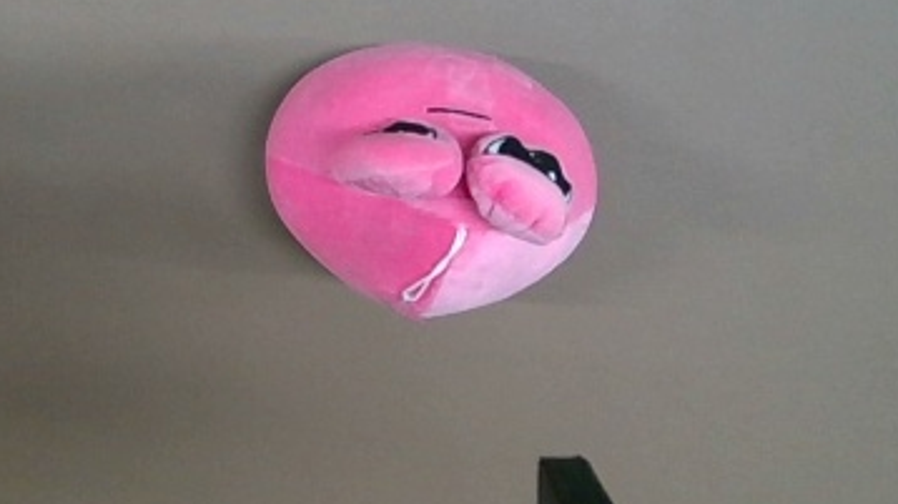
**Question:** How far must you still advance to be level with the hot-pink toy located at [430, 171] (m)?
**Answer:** 0.280

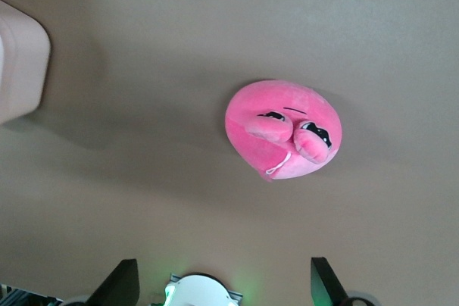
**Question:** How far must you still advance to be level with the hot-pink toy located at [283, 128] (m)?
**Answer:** 0.199

